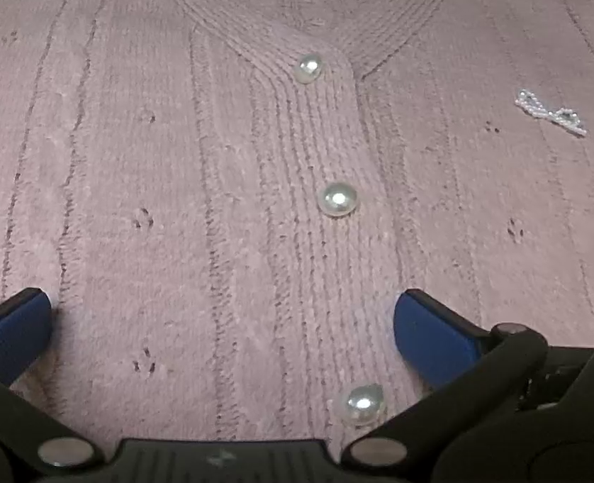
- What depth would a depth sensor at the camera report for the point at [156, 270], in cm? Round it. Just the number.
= 17
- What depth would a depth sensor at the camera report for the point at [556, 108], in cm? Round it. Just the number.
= 23
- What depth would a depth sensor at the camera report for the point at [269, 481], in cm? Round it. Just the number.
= 6
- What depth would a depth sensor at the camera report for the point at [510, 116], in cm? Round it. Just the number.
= 22
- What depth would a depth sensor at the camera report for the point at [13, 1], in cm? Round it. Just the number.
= 23
